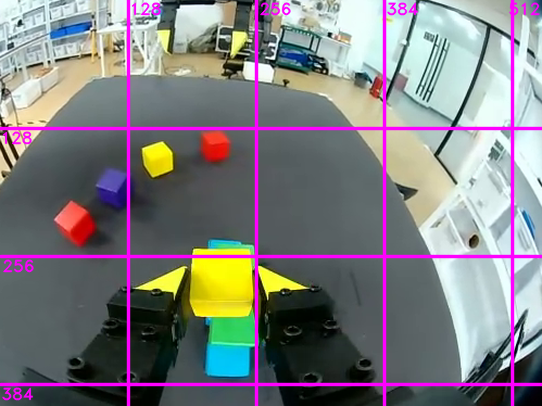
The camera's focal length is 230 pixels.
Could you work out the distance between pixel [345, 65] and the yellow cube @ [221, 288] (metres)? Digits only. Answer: 5.13
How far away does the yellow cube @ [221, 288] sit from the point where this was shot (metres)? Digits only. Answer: 0.10
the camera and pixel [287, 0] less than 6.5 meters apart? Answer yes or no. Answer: Yes.
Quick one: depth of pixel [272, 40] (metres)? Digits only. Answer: 2.91
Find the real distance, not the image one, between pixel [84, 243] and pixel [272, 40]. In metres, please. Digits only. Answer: 3.74
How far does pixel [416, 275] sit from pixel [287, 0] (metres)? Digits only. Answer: 4.52
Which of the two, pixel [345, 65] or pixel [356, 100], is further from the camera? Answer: pixel [345, 65]
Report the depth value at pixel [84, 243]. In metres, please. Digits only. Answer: 0.18
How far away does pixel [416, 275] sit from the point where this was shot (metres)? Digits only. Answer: 0.27
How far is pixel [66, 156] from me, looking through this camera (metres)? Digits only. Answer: 0.23
